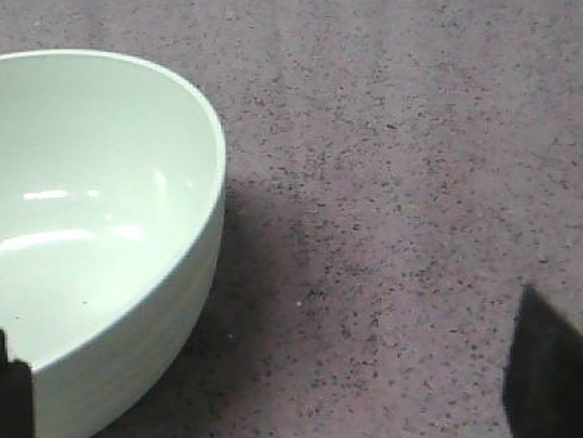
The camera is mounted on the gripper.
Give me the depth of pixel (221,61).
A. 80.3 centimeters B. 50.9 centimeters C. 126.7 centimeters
B
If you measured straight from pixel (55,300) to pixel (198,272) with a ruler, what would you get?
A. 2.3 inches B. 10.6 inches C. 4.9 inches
C
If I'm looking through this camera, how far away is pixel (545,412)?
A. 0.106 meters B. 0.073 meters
A
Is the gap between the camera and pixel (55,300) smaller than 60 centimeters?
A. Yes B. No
A
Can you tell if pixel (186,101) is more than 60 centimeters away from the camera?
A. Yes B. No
B
